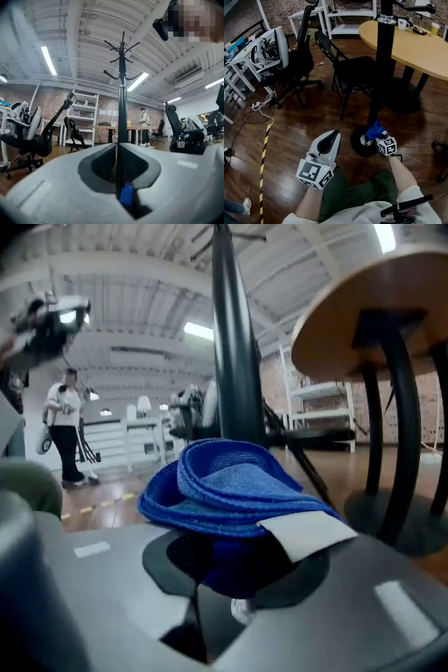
**Question:** Who's farther from the camera here, the surface at (x=205, y=329) or the surface at (x=268, y=345)?
a. the surface at (x=268, y=345)
b. the surface at (x=205, y=329)
**Answer:** a. the surface at (x=268, y=345)

**Question:** Can you tell me whether the surface at (x=212, y=427) or the surface at (x=159, y=351) is closer to the camera?
a. the surface at (x=212, y=427)
b. the surface at (x=159, y=351)
**Answer:** a. the surface at (x=212, y=427)

**Question:** How far off is the surface at (x=268, y=345) from the surface at (x=205, y=329)?
a. 1.54 metres
b. 0.38 metres
c. 0.76 metres
d. 3.11 metres
**Answer:** a. 1.54 metres

**Question:** For my depth test, please say which of the surface at (x=203, y=341) and the surface at (x=319, y=421) is the farther object.
a. the surface at (x=319, y=421)
b. the surface at (x=203, y=341)
**Answer:** b. the surface at (x=203, y=341)

**Question:** Depth reading at the surface at (x=191, y=341)?
a. 1.60 metres
b. 2.83 metres
**Answer:** b. 2.83 metres

**Question:** What's the as-the-crow-flies distance from the surface at (x=203, y=341) to the surface at (x=212, y=427)?
a. 6.88 metres
b. 3.19 metres
**Answer:** b. 3.19 metres

**Question:** Taking depth into account, what's the distance between the surface at (x=319, y=421) and the surface at (x=159, y=351)?
a. 1.99 metres
b. 1.02 metres
c. 3.89 metres
d. 0.52 metres
**Answer:** c. 3.89 metres

